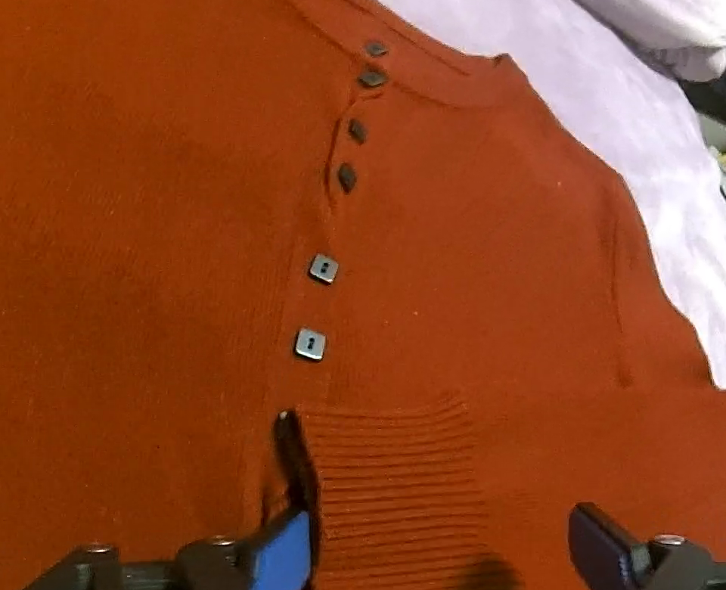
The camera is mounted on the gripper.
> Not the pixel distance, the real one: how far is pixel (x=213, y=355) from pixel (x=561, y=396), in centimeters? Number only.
15.0
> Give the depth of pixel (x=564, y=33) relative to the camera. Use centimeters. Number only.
48.3
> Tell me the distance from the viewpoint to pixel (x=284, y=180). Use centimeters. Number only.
19.3
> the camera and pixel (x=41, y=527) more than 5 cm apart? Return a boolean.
True
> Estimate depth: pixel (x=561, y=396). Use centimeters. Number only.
22.8
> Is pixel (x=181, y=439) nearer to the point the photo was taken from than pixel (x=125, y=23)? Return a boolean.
True
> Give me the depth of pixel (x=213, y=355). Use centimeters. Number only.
15.1
